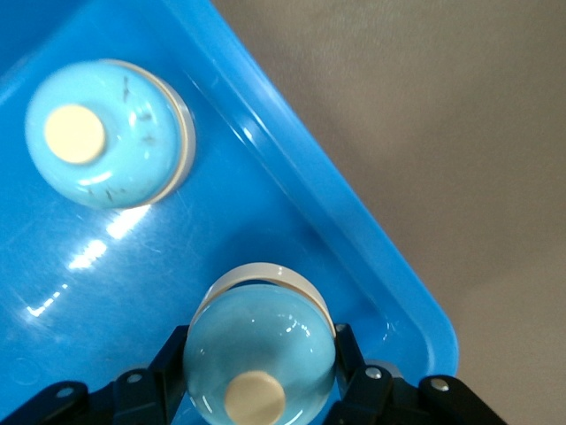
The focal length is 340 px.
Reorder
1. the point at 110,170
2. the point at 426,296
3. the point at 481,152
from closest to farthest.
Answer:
the point at 110,170 < the point at 426,296 < the point at 481,152

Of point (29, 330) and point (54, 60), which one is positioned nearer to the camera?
point (54, 60)

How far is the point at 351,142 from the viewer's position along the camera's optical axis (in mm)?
166

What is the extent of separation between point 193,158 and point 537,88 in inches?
6.58

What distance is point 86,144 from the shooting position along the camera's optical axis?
0.119 meters

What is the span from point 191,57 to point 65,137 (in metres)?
0.059

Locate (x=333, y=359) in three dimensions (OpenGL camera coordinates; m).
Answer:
(0.018, -0.053, -0.125)

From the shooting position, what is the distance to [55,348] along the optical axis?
0.184 m

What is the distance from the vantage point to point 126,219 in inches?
6.68

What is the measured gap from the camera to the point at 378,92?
6.36 inches

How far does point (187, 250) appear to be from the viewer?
173mm

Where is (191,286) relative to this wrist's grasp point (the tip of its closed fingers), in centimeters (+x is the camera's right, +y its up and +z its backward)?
(-3.8, 2.2, -1.4)

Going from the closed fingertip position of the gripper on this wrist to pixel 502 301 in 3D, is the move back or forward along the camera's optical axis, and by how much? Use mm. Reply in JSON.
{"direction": "forward", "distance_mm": 21}

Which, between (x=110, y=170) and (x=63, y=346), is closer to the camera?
(x=110, y=170)

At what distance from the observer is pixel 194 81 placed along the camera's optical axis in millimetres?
156

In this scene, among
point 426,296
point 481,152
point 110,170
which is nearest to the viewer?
point 110,170

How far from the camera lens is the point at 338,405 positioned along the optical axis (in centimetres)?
8.9

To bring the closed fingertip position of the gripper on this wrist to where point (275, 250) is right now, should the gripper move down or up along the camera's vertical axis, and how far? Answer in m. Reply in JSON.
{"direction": "up", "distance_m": 0.041}

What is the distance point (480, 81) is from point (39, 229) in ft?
0.747

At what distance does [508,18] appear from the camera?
0.511 feet

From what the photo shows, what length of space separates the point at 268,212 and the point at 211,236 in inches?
1.23

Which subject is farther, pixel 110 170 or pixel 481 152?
pixel 481 152

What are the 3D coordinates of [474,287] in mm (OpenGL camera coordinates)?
(102, -39, -182)

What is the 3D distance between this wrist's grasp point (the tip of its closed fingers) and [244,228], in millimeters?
54

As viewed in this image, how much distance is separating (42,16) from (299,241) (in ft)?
0.487

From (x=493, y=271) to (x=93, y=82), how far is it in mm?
205

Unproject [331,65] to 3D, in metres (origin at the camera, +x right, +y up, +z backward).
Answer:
(0.022, 0.069, -0.159)
